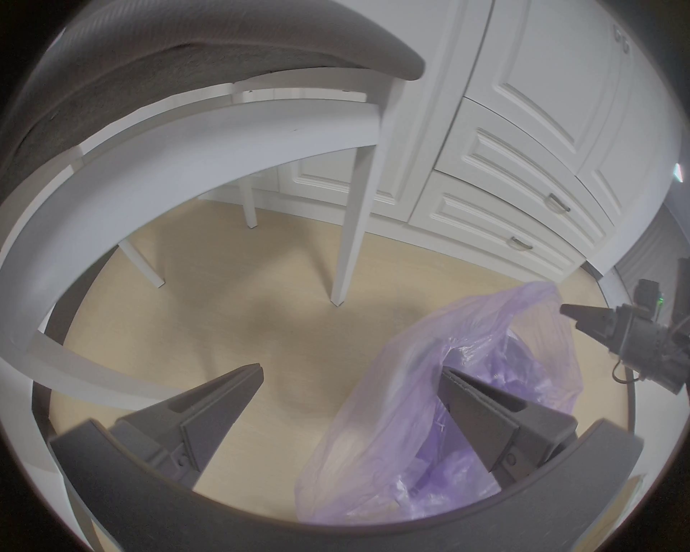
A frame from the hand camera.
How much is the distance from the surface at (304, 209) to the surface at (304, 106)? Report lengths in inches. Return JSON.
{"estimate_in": 20}

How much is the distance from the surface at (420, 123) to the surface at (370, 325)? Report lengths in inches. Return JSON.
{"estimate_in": 18}

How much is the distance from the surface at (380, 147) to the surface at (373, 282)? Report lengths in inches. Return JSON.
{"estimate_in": 14}

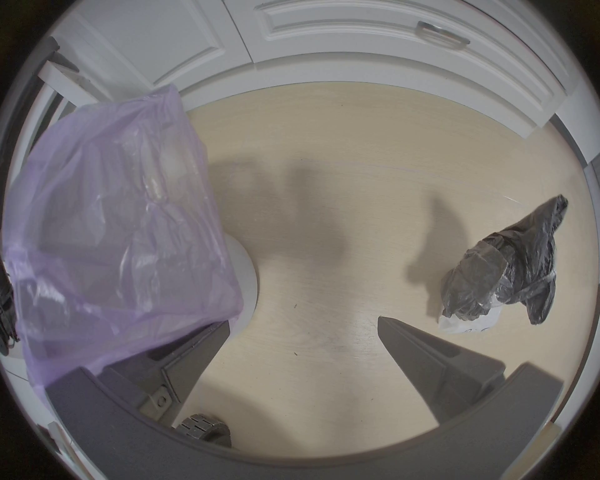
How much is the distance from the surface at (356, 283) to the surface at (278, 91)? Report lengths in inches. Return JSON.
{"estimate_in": 18}

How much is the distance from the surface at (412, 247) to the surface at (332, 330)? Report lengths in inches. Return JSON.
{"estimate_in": 6}

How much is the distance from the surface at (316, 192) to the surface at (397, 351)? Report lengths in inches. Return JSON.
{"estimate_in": 9}

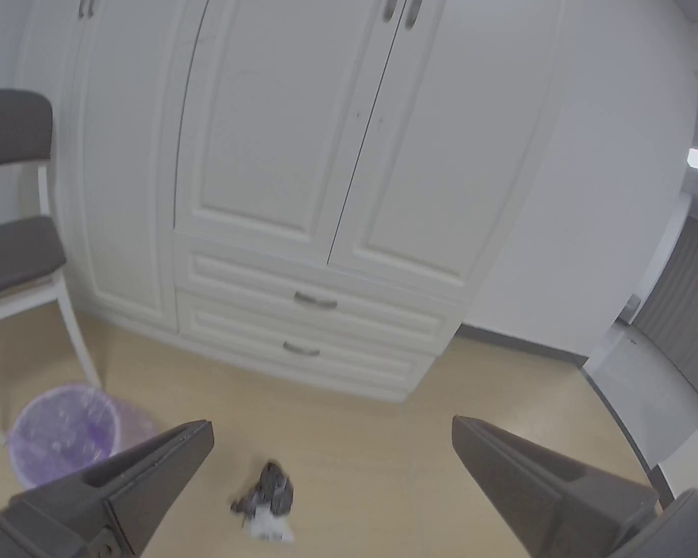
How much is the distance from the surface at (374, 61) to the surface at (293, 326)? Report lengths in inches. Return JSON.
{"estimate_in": 26}

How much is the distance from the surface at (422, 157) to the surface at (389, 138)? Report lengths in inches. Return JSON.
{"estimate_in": 3}

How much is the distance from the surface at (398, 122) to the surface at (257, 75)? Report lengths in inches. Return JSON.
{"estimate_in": 12}

